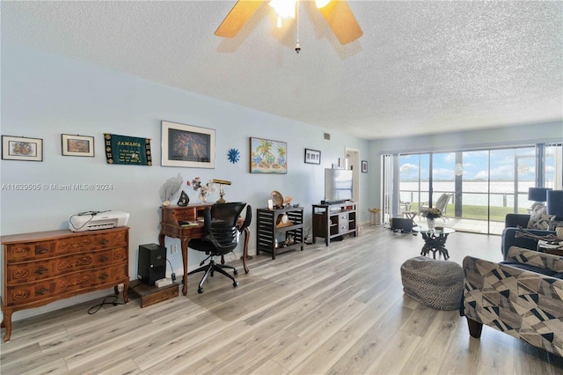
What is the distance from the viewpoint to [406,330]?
83.2 inches

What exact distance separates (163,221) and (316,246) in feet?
9.42

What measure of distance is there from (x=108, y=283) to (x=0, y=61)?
2.14m

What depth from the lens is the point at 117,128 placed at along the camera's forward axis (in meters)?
2.79

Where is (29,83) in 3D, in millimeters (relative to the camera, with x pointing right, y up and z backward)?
(-2288, 946, -2309)

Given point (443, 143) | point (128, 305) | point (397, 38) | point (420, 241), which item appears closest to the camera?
point (397, 38)

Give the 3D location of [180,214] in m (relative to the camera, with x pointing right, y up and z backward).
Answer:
(-1.23, -0.33, -3.12)

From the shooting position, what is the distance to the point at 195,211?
324cm

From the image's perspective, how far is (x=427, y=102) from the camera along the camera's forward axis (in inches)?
150

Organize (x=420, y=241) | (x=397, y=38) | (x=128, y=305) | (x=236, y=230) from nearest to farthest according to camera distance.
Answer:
(x=397, y=38) < (x=128, y=305) < (x=236, y=230) < (x=420, y=241)

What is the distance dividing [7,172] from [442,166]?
26.7ft

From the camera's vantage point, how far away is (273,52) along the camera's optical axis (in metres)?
2.34

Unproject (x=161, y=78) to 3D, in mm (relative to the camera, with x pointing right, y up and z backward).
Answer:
(-1398, 1265, -2961)

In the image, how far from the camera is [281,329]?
6.99 ft

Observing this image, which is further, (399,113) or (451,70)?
(399,113)

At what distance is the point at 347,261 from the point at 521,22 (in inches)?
128

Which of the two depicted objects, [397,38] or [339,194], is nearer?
[397,38]

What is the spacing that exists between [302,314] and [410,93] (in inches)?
121

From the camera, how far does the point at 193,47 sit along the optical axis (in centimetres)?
227

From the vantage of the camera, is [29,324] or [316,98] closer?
[29,324]

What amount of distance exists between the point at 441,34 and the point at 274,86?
1.80 meters

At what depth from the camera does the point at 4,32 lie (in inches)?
80.7

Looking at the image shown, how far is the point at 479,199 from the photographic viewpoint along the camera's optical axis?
6.44m
